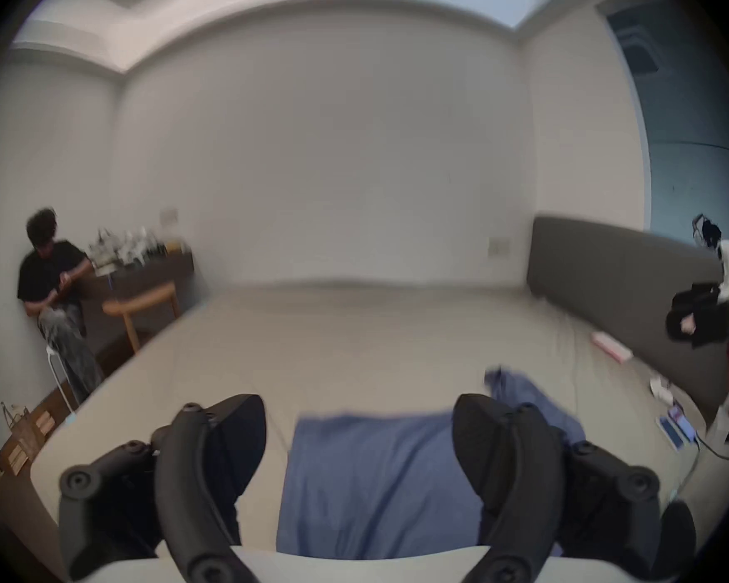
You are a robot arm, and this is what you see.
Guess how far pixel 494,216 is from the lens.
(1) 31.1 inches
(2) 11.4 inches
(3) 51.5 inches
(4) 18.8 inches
(3) 51.5 inches
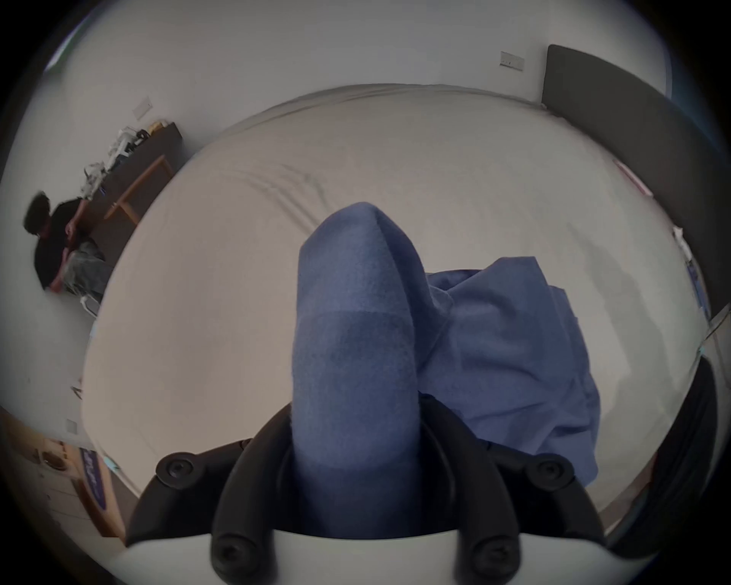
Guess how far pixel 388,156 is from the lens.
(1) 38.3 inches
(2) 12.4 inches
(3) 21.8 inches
(2) 12.4 inches
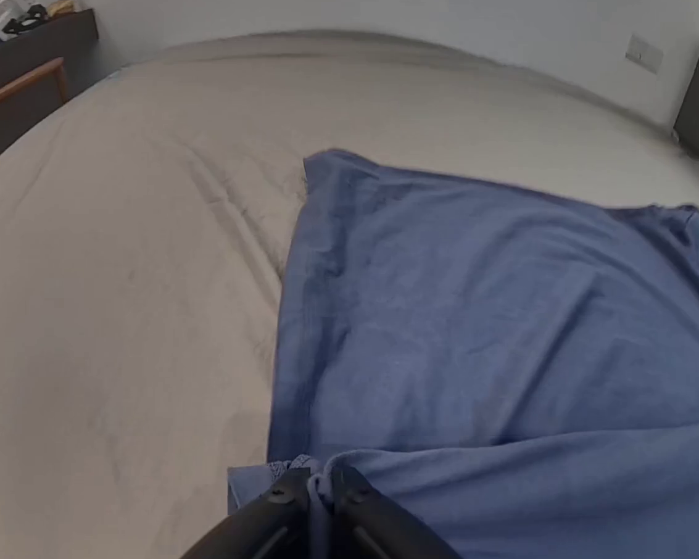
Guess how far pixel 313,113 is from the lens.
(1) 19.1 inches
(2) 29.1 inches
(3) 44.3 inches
(1) 19.1 inches
